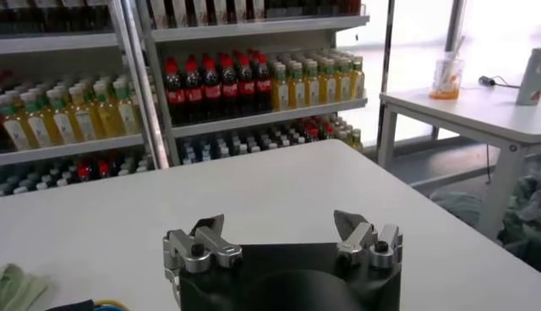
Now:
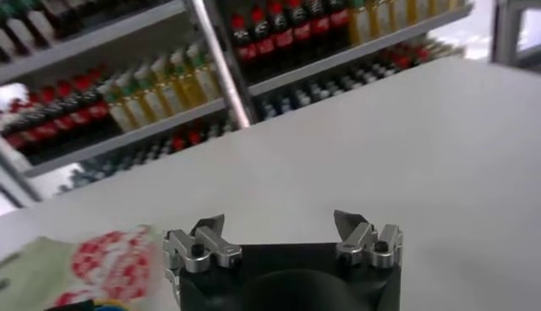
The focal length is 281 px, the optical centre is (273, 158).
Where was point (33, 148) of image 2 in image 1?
out of view
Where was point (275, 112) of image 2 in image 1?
[195, 156]
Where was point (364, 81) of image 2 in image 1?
[280, 142]
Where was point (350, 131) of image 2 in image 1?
[245, 189]
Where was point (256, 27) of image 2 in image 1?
[188, 76]
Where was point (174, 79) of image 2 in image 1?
[93, 106]
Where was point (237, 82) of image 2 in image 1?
[162, 122]
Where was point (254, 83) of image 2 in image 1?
[179, 125]
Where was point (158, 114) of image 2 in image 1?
[65, 137]
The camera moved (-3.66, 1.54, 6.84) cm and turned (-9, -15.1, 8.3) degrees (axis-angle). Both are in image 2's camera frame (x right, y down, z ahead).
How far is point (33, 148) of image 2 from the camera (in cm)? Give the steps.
Same point in image 1: out of view, so can't triangulate
Depth ≈ 111.1 cm
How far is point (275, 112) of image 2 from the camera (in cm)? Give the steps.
Same point in image 1: (195, 156)
Lens distortion: small
With the camera's turn undone = (195, 156) rotated by (9, 15.1, -8.3) degrees = (268, 118)
Shift in x = 268 - 275 = -7 px, too small to triangulate
Depth ≈ 121.3 cm
